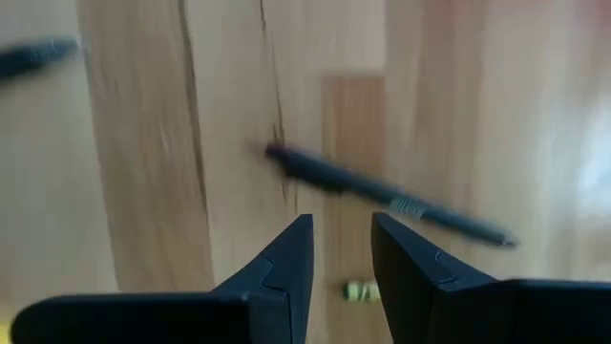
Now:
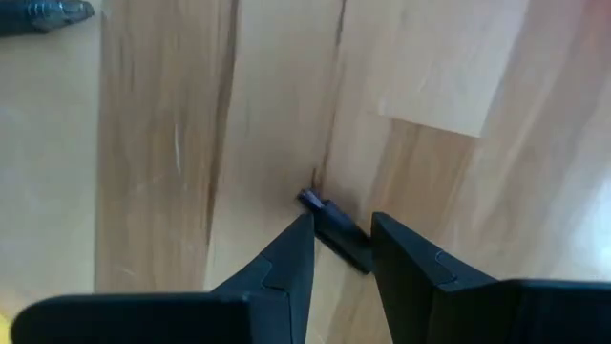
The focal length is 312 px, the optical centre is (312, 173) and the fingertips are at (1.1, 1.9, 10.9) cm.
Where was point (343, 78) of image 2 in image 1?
[276, 54]
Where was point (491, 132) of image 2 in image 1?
[390, 65]
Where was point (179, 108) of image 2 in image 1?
[159, 108]
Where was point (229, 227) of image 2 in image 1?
[220, 192]
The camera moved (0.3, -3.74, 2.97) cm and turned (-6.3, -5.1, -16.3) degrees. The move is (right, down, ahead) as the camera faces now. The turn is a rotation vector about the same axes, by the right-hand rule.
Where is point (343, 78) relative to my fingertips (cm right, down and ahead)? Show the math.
Same point in image 1: (276, 54)
Lens distortion: small
With the camera's turn undone = (276, 54) rotated by (6.3, 5.1, 16.3) degrees = (344, 12)
Shift in y = 12 − 78 = -66 px
Pixels from centre = 12 − 173 = -161 px
Depth = (focal length × move down − pixels from centre × move ahead) / shift = (312 × (-3.74) − (-161) × 2.97) / (-66) = (-1166.88 − (-478.17)) / (-66) = -688.71 / (-66) = 10.4 cm
Right of the camera = (x − centre x) × depth / focal length = (343 − 312) × 10.4 / 312 = 1.0 cm
Down from the camera = (y − centre y) × depth / focal length = (78 − 173) × 10.4 / 312 = -3.2 cm
From the fingertips = (right, down, depth) − fingertips = (1.0, -3.2, 10.4) − (1.1, 1.9, 10.9) = (-0.1, -5.1, -0.5) cm
Between the fingers? no
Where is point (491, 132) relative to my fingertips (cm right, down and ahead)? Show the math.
Same point in image 1: (390, 65)
Lens distortion: small
With the camera's turn undone = (390, 65) rotated by (6.3, 5.1, 16.3) degrees = (459, 54)
Shift in y = 54 − 132 = -78 px
Pixels from centre = 54 − 173 = -119 px
Depth = (focal length × move down − pixels from centre × move ahead) / shift = (312 × (-3.74) − (-119) × 2.97) / (-78) = (-1166.88 − (-353.43)) / (-78) = -813.45 / (-78) = 10.4 cm
Right of the camera = (x − centre x) × depth / focal length = (491 − 312) × 10.4 / 312 = 6.0 cm
Down from the camera = (y − centre y) × depth / focal length = (132 − 173) × 10.4 / 312 = -1.4 cm
From the fingertips = (right, down, depth) − fingertips = (6.0, -1.4, 10.4) − (1.1, 1.9, 10.9) = (4.9, -3.3, -0.5) cm
Between the fingers? no
